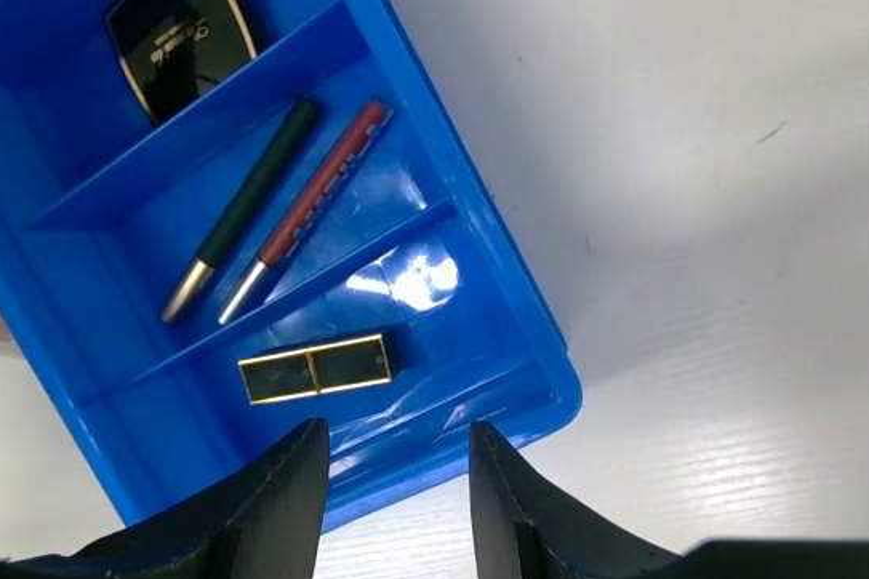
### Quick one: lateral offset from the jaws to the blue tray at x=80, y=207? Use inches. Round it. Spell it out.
Left six inches.

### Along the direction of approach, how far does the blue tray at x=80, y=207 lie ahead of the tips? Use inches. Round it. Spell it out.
Six inches.

